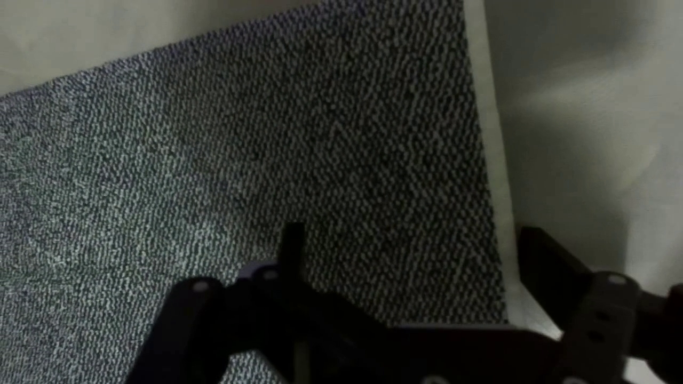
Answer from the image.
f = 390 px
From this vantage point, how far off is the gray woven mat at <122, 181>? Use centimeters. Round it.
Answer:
~20 centimeters.
